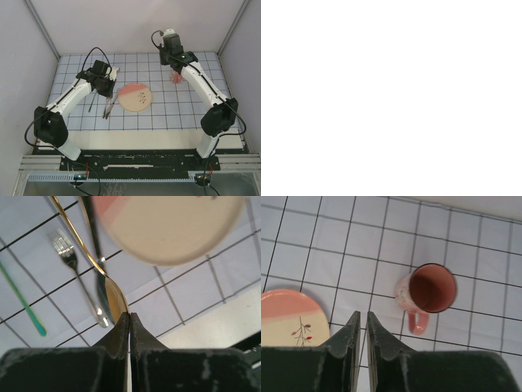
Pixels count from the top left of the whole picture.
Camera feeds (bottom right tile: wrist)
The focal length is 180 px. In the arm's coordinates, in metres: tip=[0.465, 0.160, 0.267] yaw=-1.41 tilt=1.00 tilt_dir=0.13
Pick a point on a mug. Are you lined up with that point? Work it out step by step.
Mug: at (431, 288)
Spot straight below the gripper: (358, 312)
Gap right in the image ≈ 0.152 m
Gap up in the image ≈ 0.051 m
Image right, in the arm's axes = (cos(yaw), sin(yaw)) = (cos(-1.41), sin(-1.41)) = (0.160, -0.987)
Image up, in the arm's axes = (-sin(yaw), cos(yaw)) = (0.987, 0.160)
Move = gap right · image right + gap up · image up = 0.152 · (0.160, -0.987) + 0.051 · (0.987, 0.160) = (0.075, -0.142) m
New position = tip + move = (0.465, 0.160) + (0.075, -0.142) = (0.540, 0.018) m
Distance to move = √(0.075² + (-0.142)²) = 0.161 m
Lined up (within 0.02 m)? 0.161 ≥ 0.02, so no
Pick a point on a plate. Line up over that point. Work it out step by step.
Plate: at (273, 318)
Spot straight below the gripper: (358, 312)
Gap right in the image ≈ -0.190 m
Gap up in the image ≈ -0.014 m
Image right, in the arm's axes = (cos(yaw), sin(yaw)) = (cos(-1.41), sin(-1.41)) = (0.160, -0.987)
Image up, in the arm's axes = (-sin(yaw), cos(yaw)) = (0.987, 0.160)
Move = gap right · image right + gap up · image up = -0.190 · (0.160, -0.987) + (-0.014) · (0.987, 0.160) = (-0.044, 0.185) m
New position = tip + move = (0.465, 0.160) + (-0.044, 0.185) = (0.421, 0.345) m
Distance to move = √((-0.044)² + 0.185²) = 0.190 m
Lined up already (within 0.02 m)? 0.190 ≥ 0.02, so no
